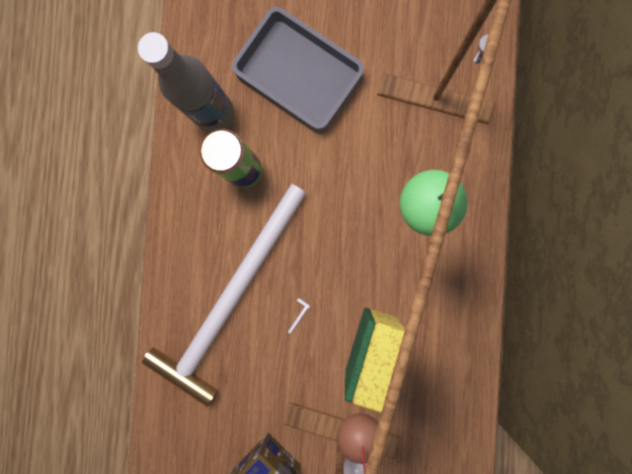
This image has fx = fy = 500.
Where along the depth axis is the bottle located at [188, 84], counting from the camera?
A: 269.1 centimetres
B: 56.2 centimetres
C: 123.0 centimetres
B
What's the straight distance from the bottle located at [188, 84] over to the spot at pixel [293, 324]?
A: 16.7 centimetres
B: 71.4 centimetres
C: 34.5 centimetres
C
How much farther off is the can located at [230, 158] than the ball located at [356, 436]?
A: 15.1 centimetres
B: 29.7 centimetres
A
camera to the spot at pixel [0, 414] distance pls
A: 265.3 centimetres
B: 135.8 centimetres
B
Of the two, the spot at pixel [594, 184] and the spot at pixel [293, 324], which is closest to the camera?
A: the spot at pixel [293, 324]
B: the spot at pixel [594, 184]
A
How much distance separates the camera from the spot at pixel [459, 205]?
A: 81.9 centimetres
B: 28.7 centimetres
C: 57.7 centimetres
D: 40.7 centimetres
D
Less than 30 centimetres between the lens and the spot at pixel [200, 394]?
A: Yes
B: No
B
